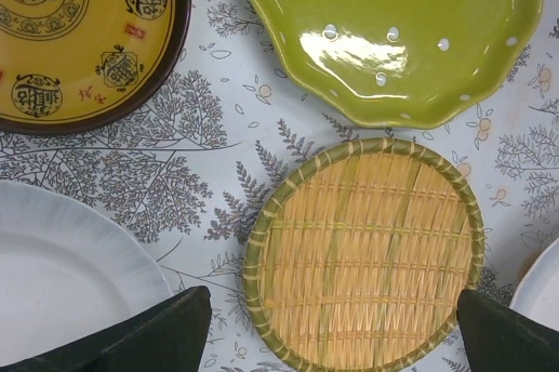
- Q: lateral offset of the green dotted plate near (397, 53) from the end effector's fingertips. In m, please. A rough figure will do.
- 0.04 meters to the right to line up with the green dotted plate near (397, 53).
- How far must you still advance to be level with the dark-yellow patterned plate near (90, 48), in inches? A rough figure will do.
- Approximately 5 inches.
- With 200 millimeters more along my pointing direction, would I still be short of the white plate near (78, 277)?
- no
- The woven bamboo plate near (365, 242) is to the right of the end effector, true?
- yes
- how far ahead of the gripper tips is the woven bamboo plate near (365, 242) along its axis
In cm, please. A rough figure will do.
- Estimated 11 centimeters.
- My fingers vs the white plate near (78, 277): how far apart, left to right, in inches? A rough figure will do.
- Around 6 inches to the left.
